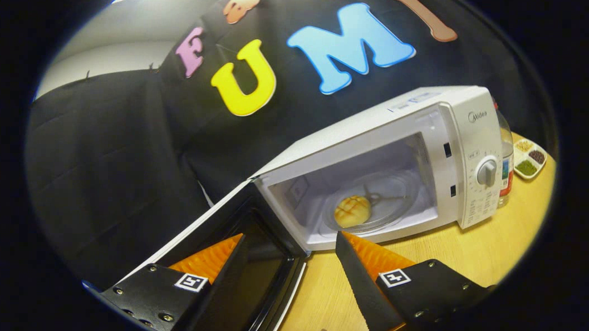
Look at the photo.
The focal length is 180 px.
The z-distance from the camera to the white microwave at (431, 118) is 6.5 inches.
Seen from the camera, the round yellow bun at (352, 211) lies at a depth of 12.3 inches.
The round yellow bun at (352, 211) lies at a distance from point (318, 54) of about 20.3 inches.
